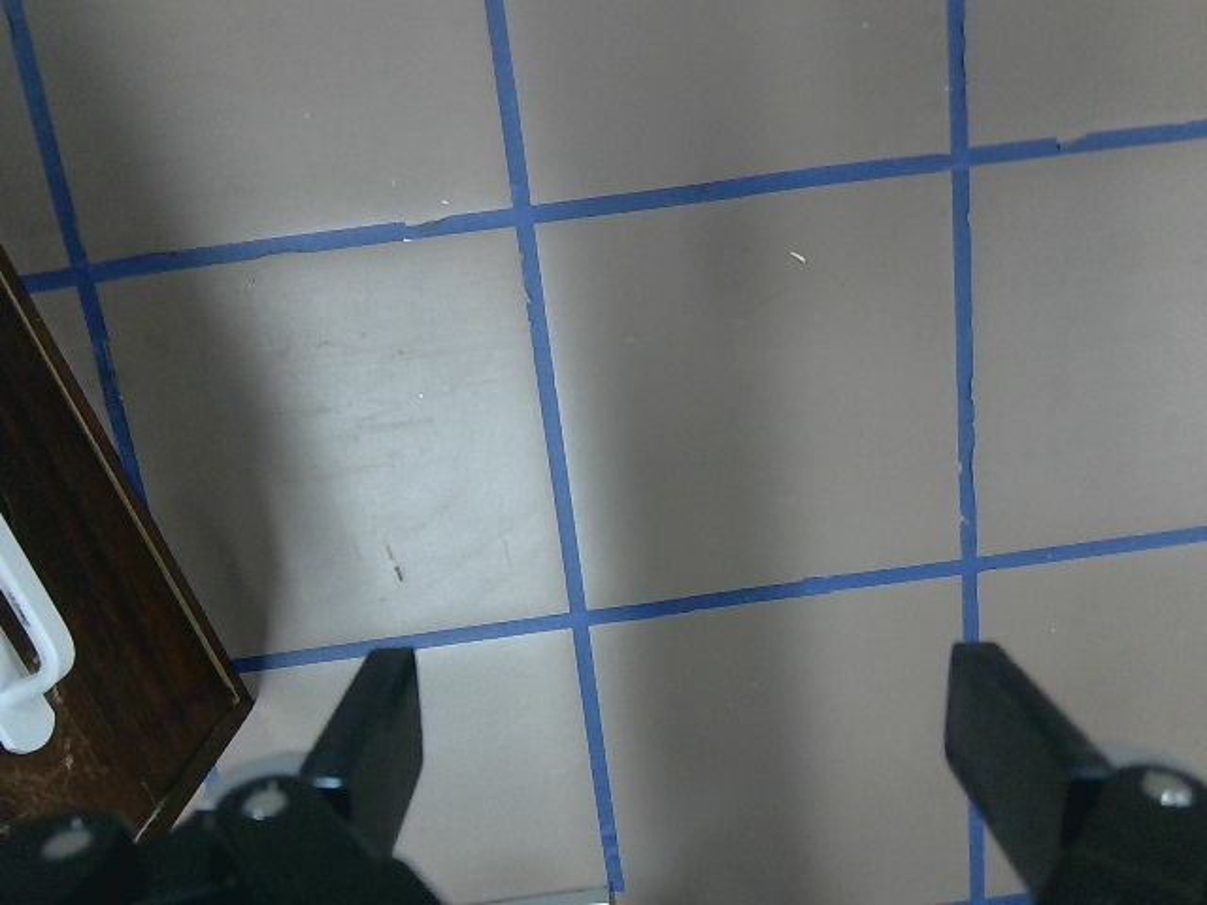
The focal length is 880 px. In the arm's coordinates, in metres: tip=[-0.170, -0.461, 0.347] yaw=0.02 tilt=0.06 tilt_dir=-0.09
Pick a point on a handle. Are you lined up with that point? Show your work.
Handle: pixel (27, 717)
Going straight down, the gripper lands at: (615, 388)
Gap right in the picture ≈ -0.242 m
Gap up in the picture ≈ -0.103 m
Picture right, in the arm's axes = (cos(yaw), sin(yaw)) = (cos(0.02), sin(0.02)) = (1.000, 0.020)
Picture up, in the arm's axes = (-sin(yaw), cos(yaw)) = (-0.020, 1.000)
Move = gap right * picture right + gap up * picture up = -0.242 * (1.000, 0.020) + (-0.103) * (-0.020, 1.000) = (-0.240, -0.108) m
Target = tip + move = (-0.170, -0.461) + (-0.240, -0.108) = (-0.410, -0.569) m
Length of the move = sqrt((-0.240)^2 + (-0.108)^2) = 0.263 m
Lined up (within 0.02 m)? 0.263 >= 0.02, so no
